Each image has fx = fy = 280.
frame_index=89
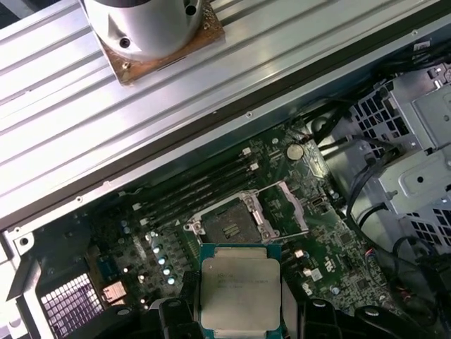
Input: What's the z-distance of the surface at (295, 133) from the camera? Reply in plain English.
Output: Its depth is about 351mm.
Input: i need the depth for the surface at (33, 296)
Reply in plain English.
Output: The camera is 214mm from the surface at (33, 296).
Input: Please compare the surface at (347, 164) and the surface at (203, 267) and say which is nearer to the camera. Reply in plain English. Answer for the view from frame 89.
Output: I'd say the surface at (203, 267).
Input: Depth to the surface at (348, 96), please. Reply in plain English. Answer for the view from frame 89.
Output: I'd estimate 345mm.
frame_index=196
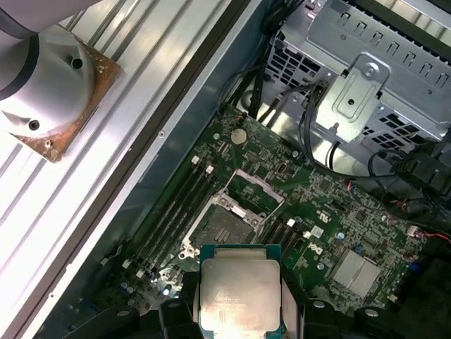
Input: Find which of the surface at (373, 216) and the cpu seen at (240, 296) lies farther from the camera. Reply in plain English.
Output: My answer is the surface at (373, 216).
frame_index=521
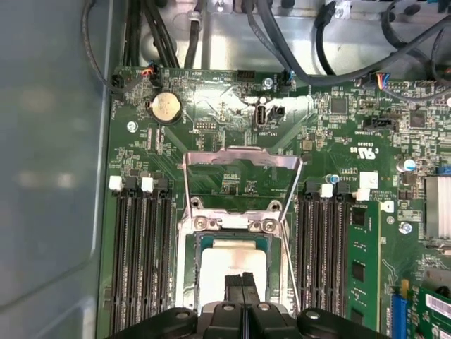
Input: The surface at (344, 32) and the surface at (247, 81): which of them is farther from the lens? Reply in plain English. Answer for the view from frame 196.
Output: Farther: the surface at (247, 81)
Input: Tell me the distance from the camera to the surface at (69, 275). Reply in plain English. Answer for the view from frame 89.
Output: I'd say 278mm.
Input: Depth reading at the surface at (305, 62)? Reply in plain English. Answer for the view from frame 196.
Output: Roughly 293mm from the viewpoint.
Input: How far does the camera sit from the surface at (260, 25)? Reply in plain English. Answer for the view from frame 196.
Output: About 301mm.
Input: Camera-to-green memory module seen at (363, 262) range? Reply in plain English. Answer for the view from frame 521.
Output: Close to 172mm.
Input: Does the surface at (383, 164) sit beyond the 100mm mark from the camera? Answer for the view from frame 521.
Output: yep
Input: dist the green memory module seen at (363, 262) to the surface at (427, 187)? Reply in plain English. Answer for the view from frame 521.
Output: They're about 76mm apart.
